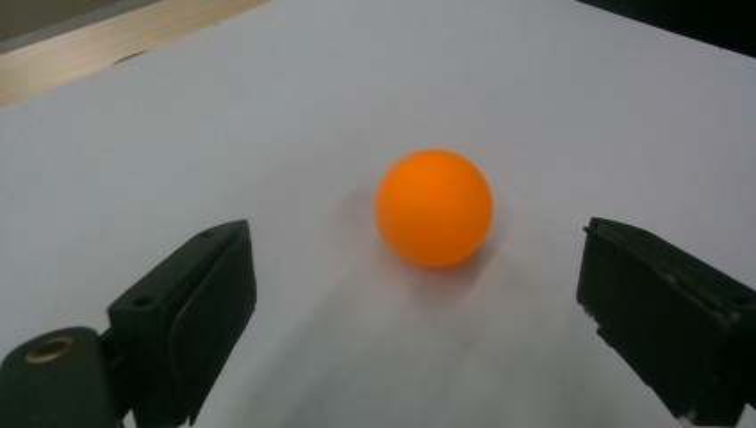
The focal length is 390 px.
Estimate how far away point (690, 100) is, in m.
0.210
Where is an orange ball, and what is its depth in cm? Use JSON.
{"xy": [434, 200], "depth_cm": 11.8}
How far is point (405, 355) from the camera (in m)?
0.124
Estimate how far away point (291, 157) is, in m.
0.175
